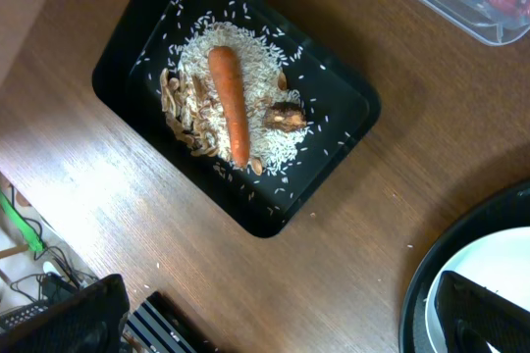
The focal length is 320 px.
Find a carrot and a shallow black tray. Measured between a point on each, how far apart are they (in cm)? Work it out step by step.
Carrot: at (223, 62), depth ≈ 31.8 cm
Shallow black tray: at (136, 54), depth ≈ 37.0 cm
Difference in the image plane ≈ 11.5 cm
Depth difference = 37.0 − 31.8 = 5.2 cm
Distance = √(difference in the image plane² + depth difference²) = √(11.5² + 5.2²) = 12.6 cm
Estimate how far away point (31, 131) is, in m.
0.433
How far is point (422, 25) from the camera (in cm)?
29.8
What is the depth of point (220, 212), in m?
0.383
